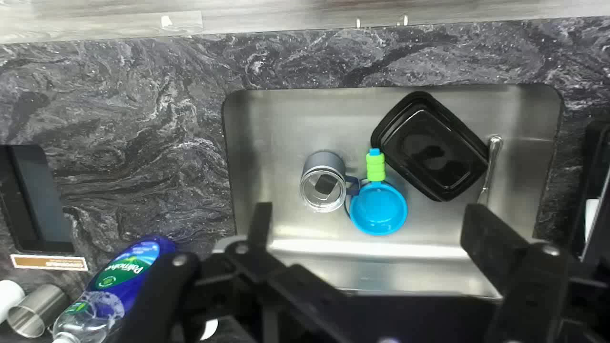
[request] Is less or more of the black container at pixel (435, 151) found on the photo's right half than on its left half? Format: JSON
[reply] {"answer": "more"}
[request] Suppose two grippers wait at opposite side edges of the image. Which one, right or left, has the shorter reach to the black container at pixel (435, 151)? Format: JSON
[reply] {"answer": "right"}
